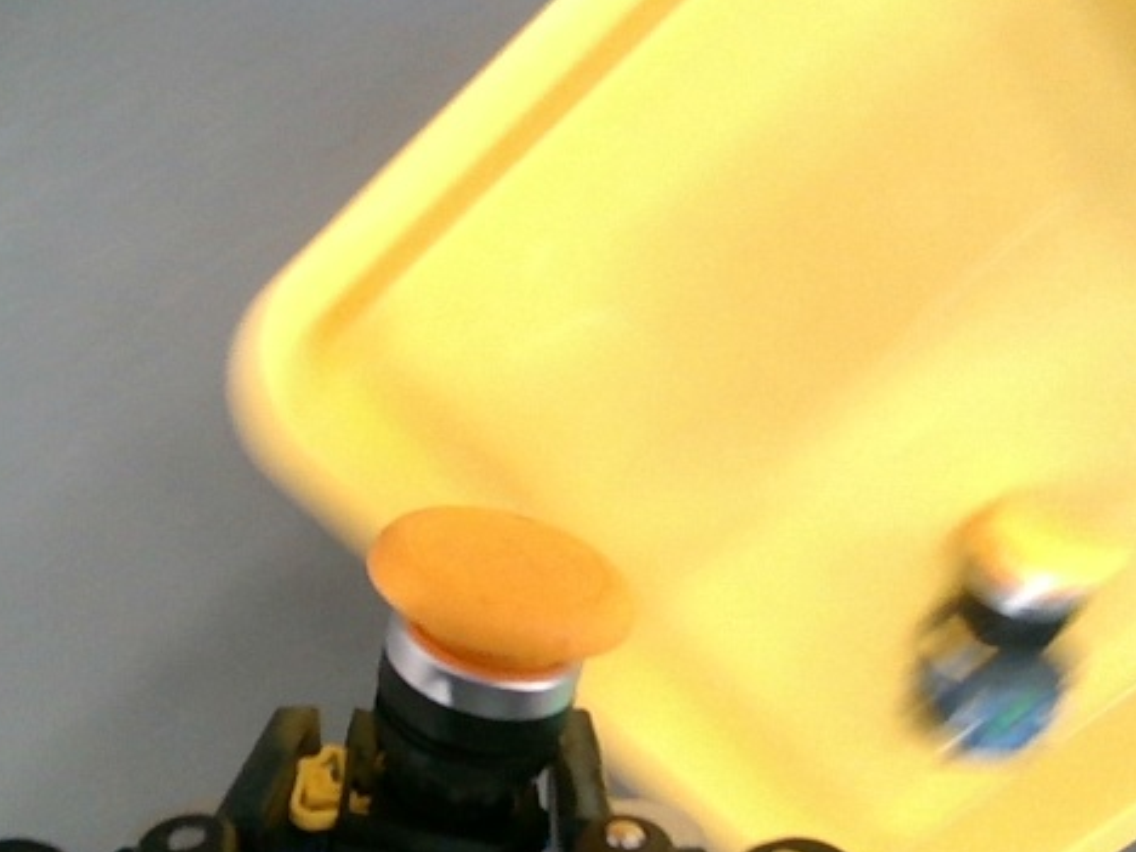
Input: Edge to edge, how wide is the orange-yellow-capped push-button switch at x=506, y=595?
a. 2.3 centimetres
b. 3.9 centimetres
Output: b
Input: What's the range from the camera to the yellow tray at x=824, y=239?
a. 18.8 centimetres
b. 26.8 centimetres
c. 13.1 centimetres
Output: b
